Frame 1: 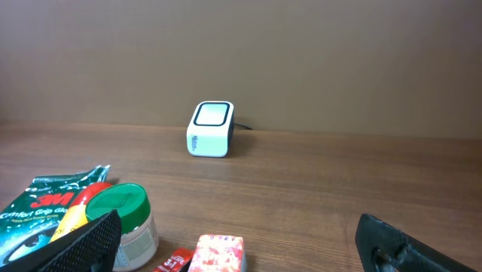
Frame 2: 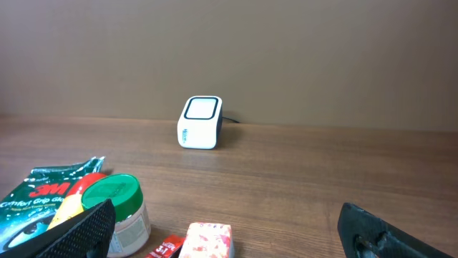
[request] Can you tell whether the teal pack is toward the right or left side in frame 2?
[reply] Left
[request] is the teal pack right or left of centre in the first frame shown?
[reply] Left
